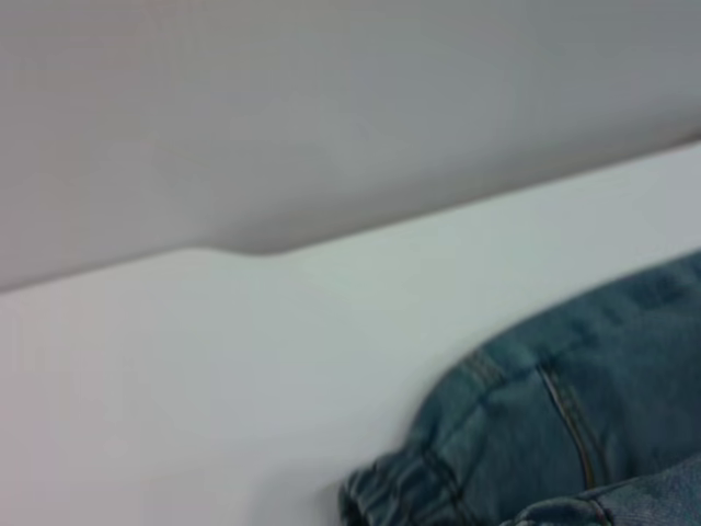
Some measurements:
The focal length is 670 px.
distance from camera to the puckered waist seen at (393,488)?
287 millimetres
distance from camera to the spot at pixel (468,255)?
403 millimetres
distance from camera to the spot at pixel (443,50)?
378 millimetres
